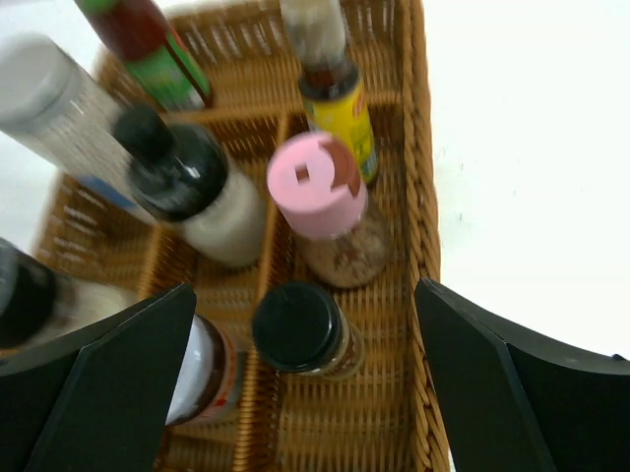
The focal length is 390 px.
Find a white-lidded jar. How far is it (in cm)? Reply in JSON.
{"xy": [55, 110], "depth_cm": 21.2}
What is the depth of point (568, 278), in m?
0.26
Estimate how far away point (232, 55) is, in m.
0.38
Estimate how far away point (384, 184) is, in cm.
30.6
